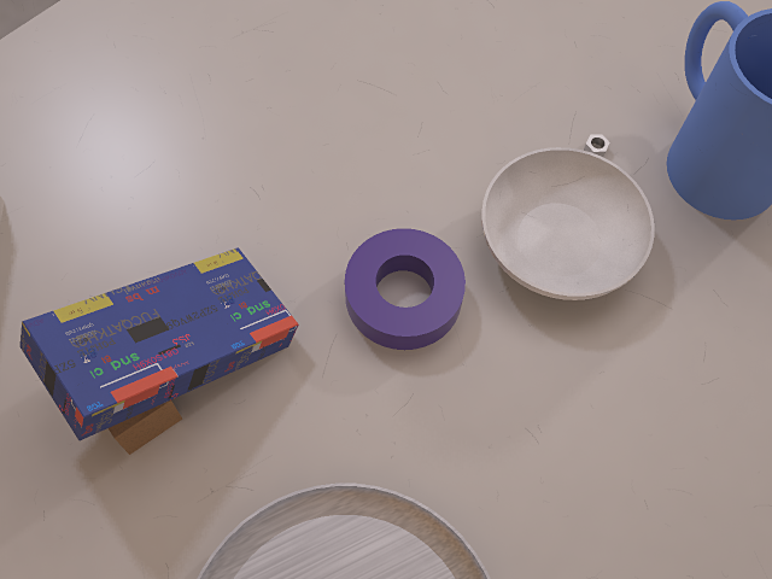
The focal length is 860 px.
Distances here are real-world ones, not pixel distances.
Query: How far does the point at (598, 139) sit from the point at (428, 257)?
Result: 14 centimeters.
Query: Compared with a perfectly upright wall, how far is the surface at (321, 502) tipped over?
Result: 62°.
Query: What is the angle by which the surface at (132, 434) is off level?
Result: 89°.
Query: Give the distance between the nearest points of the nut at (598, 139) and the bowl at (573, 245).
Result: 2 centimeters.
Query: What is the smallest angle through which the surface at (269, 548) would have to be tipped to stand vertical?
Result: 89°.
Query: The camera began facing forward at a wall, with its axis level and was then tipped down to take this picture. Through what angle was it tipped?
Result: 64°.
